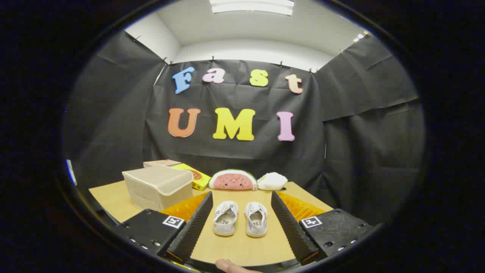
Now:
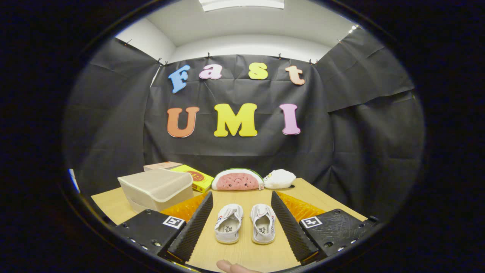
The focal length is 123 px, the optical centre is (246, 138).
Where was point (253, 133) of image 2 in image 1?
[250, 137]
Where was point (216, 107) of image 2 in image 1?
[216, 110]
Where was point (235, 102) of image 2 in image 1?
[234, 106]
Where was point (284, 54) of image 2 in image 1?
[285, 62]
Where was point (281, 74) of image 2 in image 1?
[281, 82]
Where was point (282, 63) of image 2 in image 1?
[283, 71]
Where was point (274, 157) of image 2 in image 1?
[268, 161]
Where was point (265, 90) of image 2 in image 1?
[264, 97]
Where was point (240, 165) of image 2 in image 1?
[236, 166]
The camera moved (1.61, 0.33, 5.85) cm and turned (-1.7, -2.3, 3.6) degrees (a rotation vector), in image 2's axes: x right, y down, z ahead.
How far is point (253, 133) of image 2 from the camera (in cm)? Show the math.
Match in image 1: (250, 137)
Lens distortion: small
Without the rotation = (250, 137) rotated by (1.7, 2.3, -3.6) degrees = (255, 133)
Disparity in x = 255 − 253 = 2 px, too small to triangulate
Depth ≈ 98.6 cm
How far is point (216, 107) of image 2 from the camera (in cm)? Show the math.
Match in image 1: (216, 110)
Lens distortion: too large to triangulate
Depth ≈ 99.6 cm
